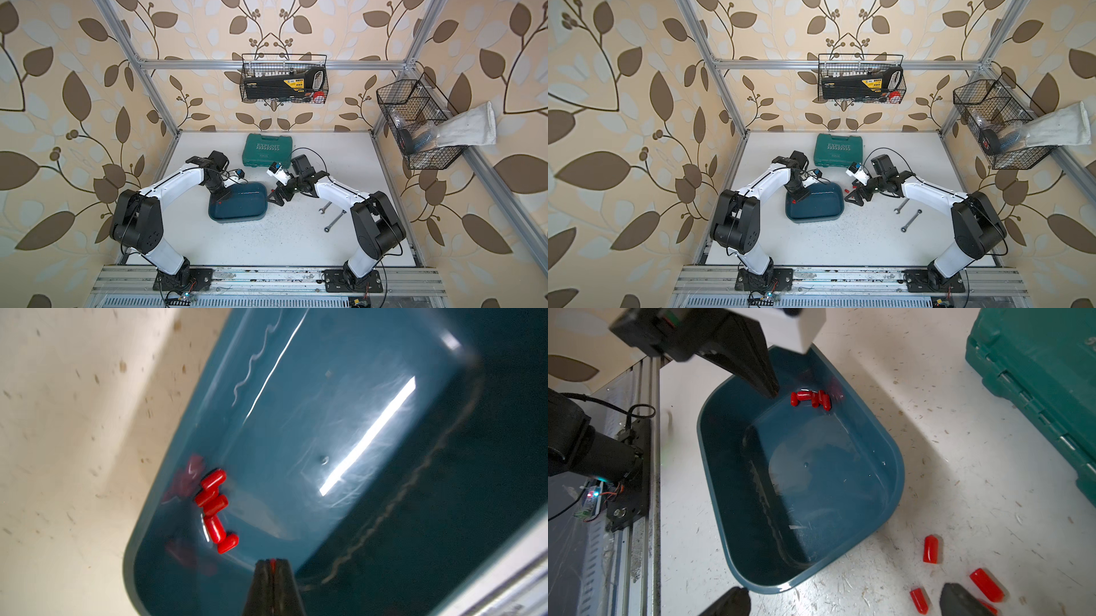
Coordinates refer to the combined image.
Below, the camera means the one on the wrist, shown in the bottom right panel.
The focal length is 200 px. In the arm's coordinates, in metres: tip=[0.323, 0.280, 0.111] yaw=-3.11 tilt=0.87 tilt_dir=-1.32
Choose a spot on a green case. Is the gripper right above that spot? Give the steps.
Green case: at (1053, 401)
Where the gripper would land: (868, 585)
Gap right in the image ≈ 0.161 m
Gap up in the image ≈ 0.133 m
Image right, in the arm's axes = (cos(yaw), sin(yaw)) = (cos(-3.11), sin(-3.11)) = (-1.000, -0.032)
Image up, in the arm's axes = (-sin(yaw), cos(yaw)) = (0.032, -1.000)
Move = gap right * image right + gap up * image up = 0.161 * (-1.000, -0.032) + 0.133 * (0.032, -1.000) = (-0.157, -0.138) m
Goal = tip + move = (0.323, 0.280) + (-0.157, -0.138) = (0.166, 0.142) m
Distance to move = sqrt((-0.157)^2 + (-0.138)^2) = 0.209 m
Lined up (within 0.02 m)? 0.209 >= 0.02, so no
